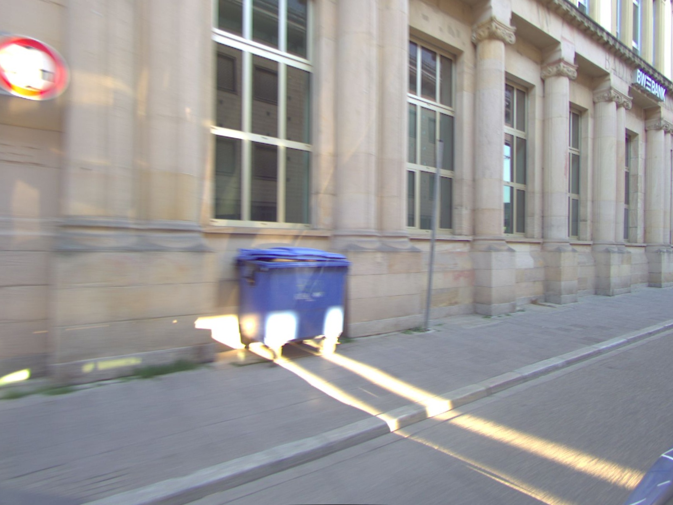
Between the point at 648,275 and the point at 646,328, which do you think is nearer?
the point at 646,328

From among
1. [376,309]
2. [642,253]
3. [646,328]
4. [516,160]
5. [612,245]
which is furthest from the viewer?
[642,253]

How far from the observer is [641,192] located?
48.8 feet

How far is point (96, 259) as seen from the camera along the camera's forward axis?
169 inches

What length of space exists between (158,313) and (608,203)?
1275 cm

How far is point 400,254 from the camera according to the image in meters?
6.89

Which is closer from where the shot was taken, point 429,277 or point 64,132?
point 64,132

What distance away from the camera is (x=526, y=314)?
8477 millimetres

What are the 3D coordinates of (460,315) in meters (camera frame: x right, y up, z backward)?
(2.41, -1.19, -8.12)

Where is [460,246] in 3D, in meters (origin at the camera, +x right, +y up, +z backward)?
(2.59, 0.11, -8.68)

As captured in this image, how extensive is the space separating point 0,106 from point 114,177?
1.30 meters

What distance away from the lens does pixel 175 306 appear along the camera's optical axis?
15.6ft

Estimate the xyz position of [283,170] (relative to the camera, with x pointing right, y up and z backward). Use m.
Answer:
(-0.82, 1.23, -6.50)

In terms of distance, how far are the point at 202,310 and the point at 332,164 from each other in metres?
3.16

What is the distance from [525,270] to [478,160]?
292 centimetres

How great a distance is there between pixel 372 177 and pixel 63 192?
4148 mm

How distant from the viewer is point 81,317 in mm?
4212

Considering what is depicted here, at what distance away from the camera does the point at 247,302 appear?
5.59 metres

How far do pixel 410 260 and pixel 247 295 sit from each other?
2887mm

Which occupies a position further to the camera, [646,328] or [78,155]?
[646,328]

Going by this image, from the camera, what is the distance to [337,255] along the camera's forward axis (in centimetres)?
539

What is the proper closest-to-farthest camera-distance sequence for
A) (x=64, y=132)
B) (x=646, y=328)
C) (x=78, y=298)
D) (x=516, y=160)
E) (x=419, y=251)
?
1. (x=78, y=298)
2. (x=64, y=132)
3. (x=419, y=251)
4. (x=646, y=328)
5. (x=516, y=160)

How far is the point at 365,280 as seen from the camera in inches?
254
